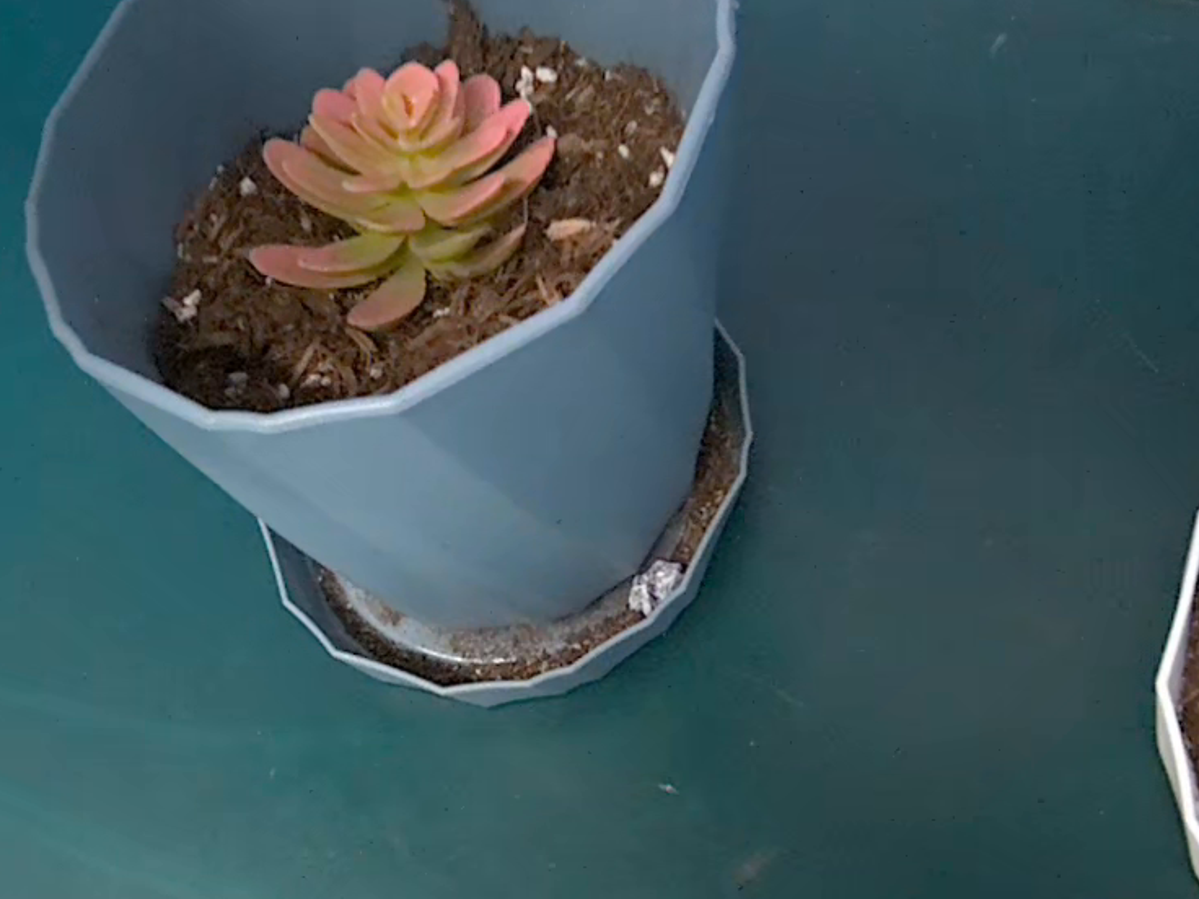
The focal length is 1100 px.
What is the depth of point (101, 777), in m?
0.31
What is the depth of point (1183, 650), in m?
0.24
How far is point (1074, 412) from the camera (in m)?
0.28
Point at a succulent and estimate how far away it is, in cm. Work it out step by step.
Location: (398, 168)
Edge pixels: (301, 134), (512, 251)
Size in pixels = √((512 − 301)² + (251 − 134)²) = 241 px
Actual size ≈ 5.5 cm
Distance from the camera = focal length × actual size / size in pixels = 1100 × 5.5 / 241 = 25.1 cm
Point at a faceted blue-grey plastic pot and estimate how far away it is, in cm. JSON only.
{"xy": [484, 494], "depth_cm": 20.9}
